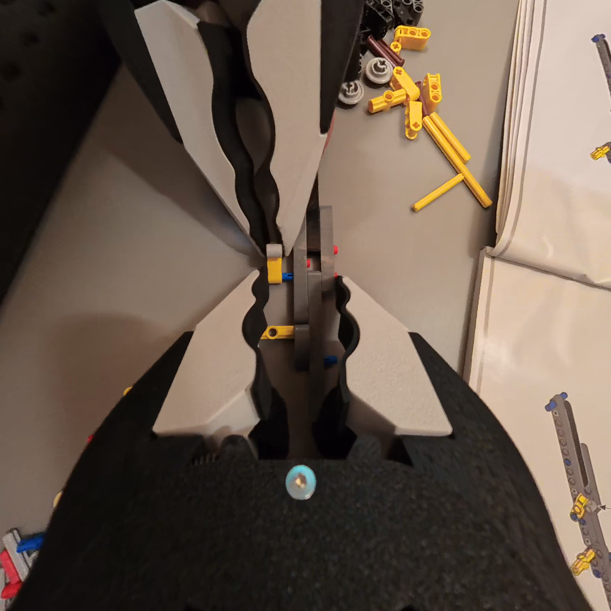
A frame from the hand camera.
* **the point at <245, 318> ↔ the point at <550, 484> distance (millimetres):** 188
* **Euclidean distance the point at <598, 205> to the point at <306, 525> (millimetres):** 240
* **d(the point at <277, 221>, the point at <23, 166>) (millimetres):** 141
* **depth of the point at <451, 209> (millimetres):** 164
* **range to the point at <23, 166> (millimetres):** 137
* **depth of the point at <598, 205> (millimetres):** 161
